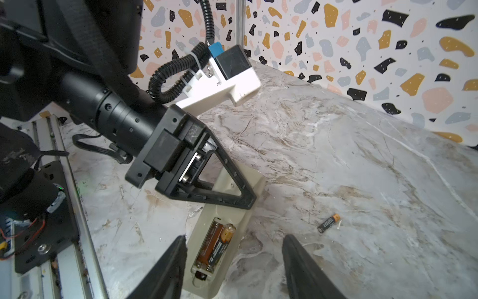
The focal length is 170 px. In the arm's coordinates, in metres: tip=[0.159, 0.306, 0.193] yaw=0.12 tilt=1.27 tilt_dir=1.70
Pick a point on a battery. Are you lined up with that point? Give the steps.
Battery: pixel (332, 219)
Going straight down, the gripper lands at: (236, 295)
Error right in the picture ≈ 0.160 m
Error up in the picture ≈ 0.088 m
Picture right, in the arm's axes = (cos(yaw), sin(yaw)) = (cos(0.12), sin(0.12)) = (0.993, 0.120)
Picture up, in the arm's axes = (-sin(yaw), cos(yaw)) = (-0.120, 0.993)
Move = error right × picture right + error up × picture up = 0.160 × (0.993, 0.120) + 0.088 × (-0.120, 0.993) = (0.148, 0.107) m
New position = tip + move = (0.159, 0.306) + (0.148, 0.107) = (0.307, 0.413) m
Distance to move = √(0.148² + 0.107²) = 0.183 m
Lined up (within 0.02 m)? 0.183 ≥ 0.02, so no
